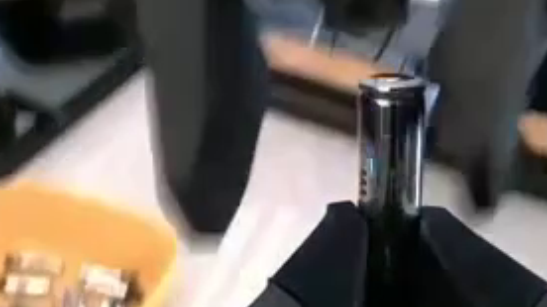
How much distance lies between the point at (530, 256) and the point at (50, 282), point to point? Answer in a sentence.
They're about 41.6 cm apart.
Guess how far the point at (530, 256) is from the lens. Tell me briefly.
Estimated at 58.8 cm.
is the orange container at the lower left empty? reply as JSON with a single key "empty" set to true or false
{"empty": false}
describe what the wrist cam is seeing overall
A shiny, dark cylindrical object is held between black gripper tips in the foreground. Behind it is a blurry pale surface with an orange container at the lower left holding some small items. Large dark out-of-focus shapes cross the upper part of the view.
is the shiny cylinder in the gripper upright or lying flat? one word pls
Upright
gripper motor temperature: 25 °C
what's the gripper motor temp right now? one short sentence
The gripper motor is at 25 °C.
